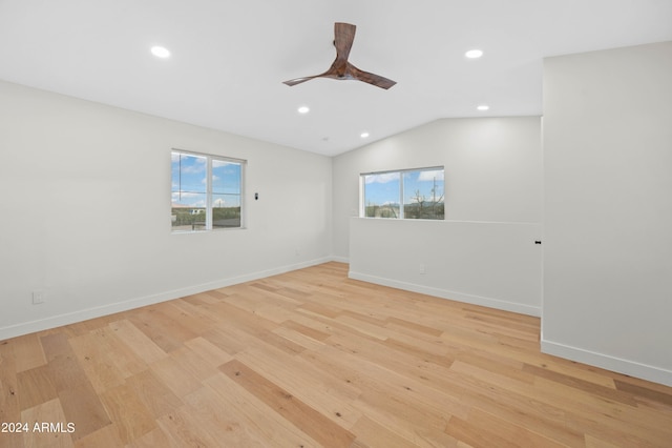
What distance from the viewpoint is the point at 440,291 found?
145 inches

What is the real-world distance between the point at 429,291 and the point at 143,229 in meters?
3.84

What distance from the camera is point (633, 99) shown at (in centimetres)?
200

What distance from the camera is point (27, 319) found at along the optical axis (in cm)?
258

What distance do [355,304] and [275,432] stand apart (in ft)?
6.70

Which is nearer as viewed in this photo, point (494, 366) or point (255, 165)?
point (494, 366)

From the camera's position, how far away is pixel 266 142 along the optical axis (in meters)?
4.78

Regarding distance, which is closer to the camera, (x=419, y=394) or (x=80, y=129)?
(x=419, y=394)

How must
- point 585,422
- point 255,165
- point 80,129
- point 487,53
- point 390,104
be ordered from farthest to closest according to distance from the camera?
point 255,165, point 390,104, point 80,129, point 487,53, point 585,422

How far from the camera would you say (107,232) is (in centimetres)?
304

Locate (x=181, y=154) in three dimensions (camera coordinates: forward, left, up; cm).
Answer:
(375, 217, 98)

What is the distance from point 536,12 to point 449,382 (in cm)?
262

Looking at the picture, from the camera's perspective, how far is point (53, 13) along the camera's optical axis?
179 centimetres

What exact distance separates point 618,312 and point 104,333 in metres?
4.46

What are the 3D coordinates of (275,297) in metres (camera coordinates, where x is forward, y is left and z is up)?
(3.68, 0.83, -1.01)

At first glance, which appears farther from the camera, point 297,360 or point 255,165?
point 255,165

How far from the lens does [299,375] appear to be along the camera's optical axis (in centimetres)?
194

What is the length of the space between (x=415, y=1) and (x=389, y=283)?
3430mm

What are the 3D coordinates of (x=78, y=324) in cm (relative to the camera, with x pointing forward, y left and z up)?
(279, 270, -105)

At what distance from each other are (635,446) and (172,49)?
3977 mm

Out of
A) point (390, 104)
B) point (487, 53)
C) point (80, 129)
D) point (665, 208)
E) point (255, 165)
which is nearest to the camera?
point (665, 208)

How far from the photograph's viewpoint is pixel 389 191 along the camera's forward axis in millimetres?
5539

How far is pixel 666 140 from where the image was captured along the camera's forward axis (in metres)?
1.91
